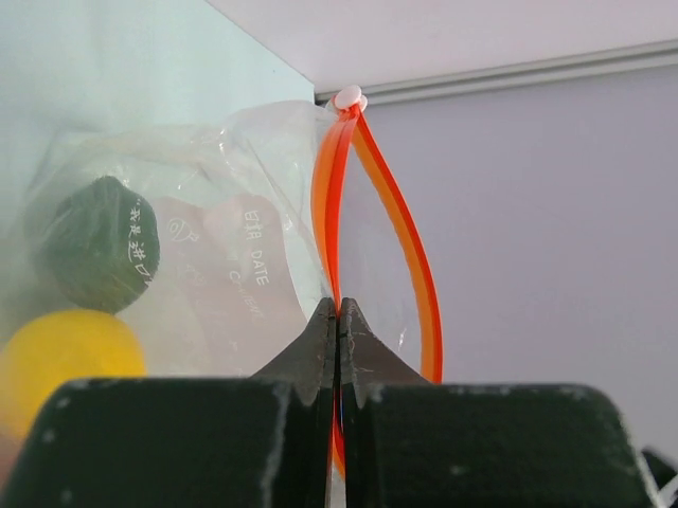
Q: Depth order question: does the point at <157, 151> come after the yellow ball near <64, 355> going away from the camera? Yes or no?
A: Yes.
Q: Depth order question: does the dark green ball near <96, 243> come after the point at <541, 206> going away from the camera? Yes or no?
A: No.
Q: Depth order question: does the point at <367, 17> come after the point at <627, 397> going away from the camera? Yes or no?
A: No.
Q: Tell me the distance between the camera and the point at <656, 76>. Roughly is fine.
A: 589 mm.
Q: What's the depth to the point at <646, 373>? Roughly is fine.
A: 594 mm.
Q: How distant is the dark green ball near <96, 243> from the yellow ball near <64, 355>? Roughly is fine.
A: 76 mm.
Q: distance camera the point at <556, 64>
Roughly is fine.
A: 614 mm.
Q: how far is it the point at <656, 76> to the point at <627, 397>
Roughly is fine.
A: 463 mm.
